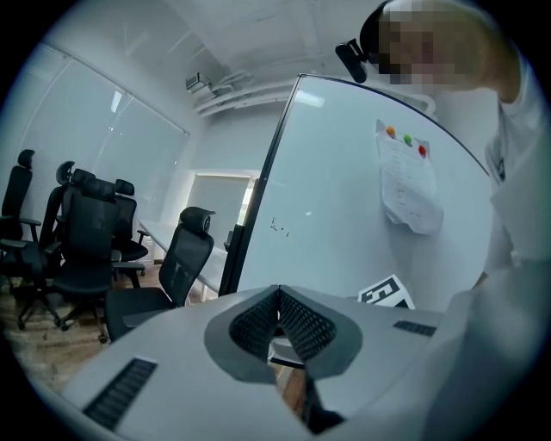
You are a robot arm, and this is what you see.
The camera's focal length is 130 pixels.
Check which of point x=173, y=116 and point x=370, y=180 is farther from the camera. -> Point x=173, y=116.
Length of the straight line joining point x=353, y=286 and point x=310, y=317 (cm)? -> Approximately 23.2 centimeters.
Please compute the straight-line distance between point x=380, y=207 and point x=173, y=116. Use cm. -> Approximately 268.6 centimeters.
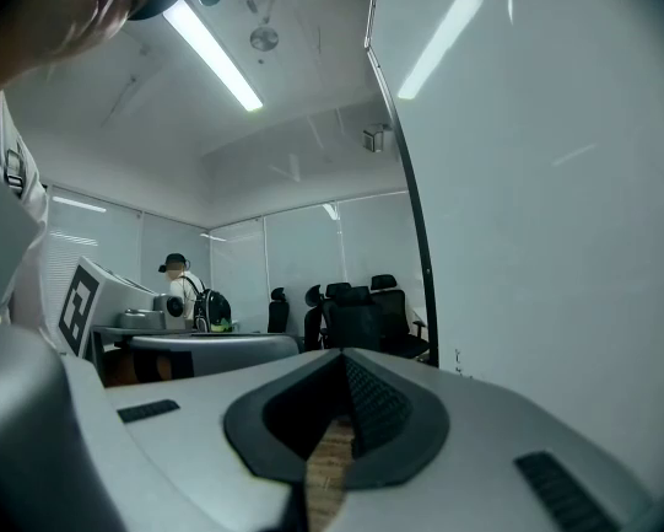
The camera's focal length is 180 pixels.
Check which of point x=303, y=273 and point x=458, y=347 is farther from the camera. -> Point x=303, y=273.
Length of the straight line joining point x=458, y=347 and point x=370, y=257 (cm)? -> Approximately 222.6 centimeters.
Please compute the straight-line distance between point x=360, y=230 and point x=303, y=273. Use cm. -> Approximately 95.4 centimeters.
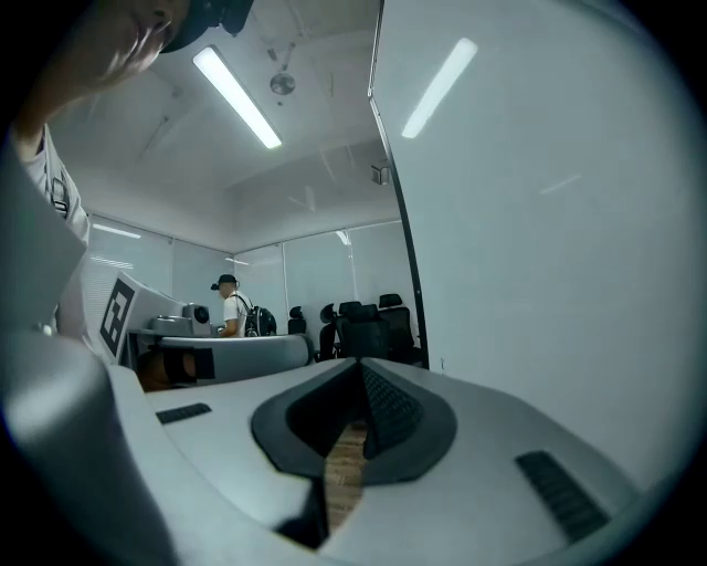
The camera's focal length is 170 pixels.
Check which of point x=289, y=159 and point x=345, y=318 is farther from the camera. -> Point x=289, y=159.
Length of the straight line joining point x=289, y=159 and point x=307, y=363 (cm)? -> Approximately 318.5 centimeters.
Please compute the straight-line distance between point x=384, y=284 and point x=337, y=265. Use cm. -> Approximately 75.8 centimeters.
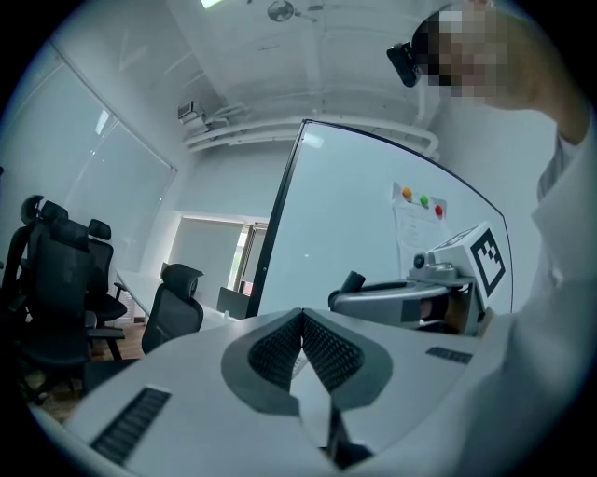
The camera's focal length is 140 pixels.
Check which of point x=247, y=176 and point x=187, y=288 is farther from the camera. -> Point x=247, y=176.
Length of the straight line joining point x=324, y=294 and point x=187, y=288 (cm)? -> Approximately 69.4 centimeters.
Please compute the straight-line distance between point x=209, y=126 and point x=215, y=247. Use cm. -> Approximately 179.6 centimeters.
